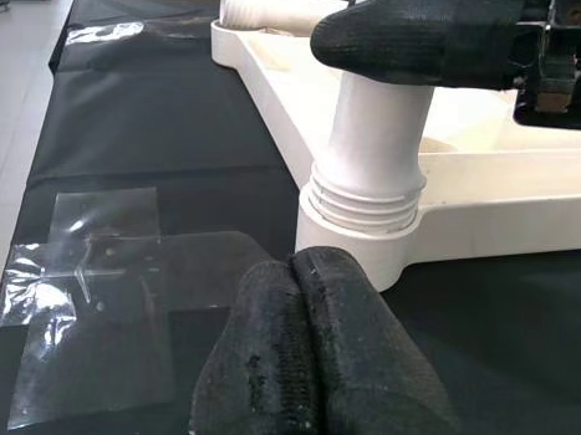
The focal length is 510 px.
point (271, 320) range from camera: 7.0 cm
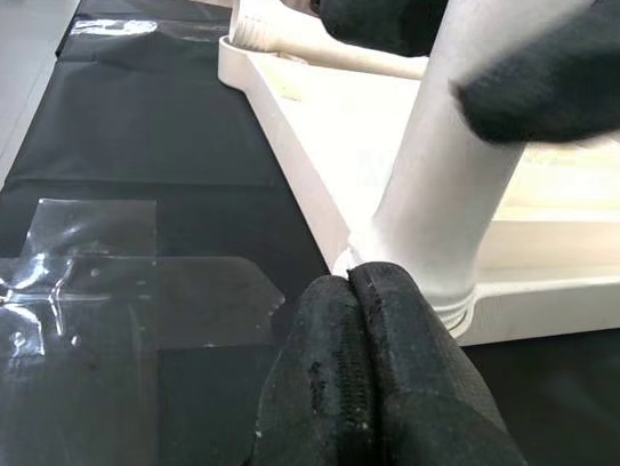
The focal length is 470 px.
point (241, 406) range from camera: 16.2 cm
